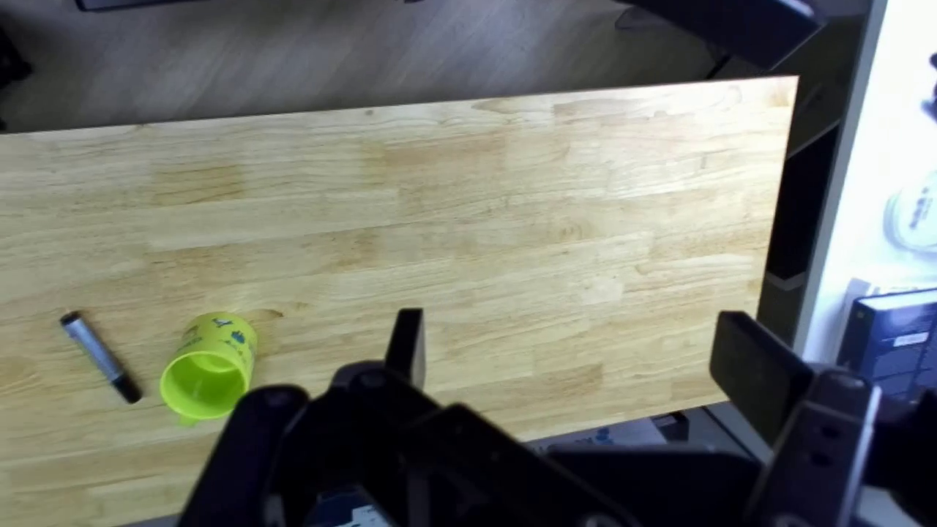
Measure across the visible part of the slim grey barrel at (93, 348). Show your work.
Real size ≈ 13.0 cm
Edges: (66, 315), (137, 401)
Apparent size = √((137 - 66)² + (401 - 315)²) = 112 px
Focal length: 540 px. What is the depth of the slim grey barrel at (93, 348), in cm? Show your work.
Depth = focal length × real size / apparent size = 540 × 13.0 / 112 = 62.7 cm
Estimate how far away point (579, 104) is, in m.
0.653
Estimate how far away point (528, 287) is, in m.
0.732
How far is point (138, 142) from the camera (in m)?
0.556
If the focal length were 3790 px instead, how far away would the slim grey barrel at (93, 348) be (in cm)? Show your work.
Depth = focal length × real size / apparent size = 3790 × 13.0 / 112 = 439.9 cm
